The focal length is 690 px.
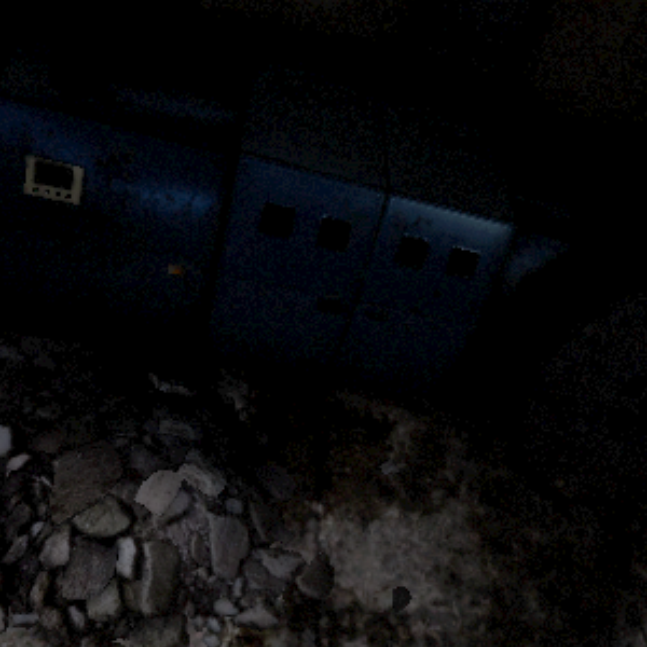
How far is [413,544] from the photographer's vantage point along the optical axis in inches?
206

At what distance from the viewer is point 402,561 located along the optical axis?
513 cm

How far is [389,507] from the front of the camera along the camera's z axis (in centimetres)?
541

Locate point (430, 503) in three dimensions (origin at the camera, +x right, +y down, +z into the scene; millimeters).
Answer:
(910, 1495, 5531)

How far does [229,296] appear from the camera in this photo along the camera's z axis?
5.34 metres

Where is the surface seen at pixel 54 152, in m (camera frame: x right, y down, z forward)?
(-1.68, -1.09, 4.84)

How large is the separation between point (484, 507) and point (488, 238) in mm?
2254

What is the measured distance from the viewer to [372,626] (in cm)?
475

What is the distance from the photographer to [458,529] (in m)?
5.43

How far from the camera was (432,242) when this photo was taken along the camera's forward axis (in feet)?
17.1

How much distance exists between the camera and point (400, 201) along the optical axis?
16.7ft

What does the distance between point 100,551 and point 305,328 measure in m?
2.18

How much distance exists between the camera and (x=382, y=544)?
519 centimetres

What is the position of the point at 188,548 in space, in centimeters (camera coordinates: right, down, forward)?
(-84, 149, 463)
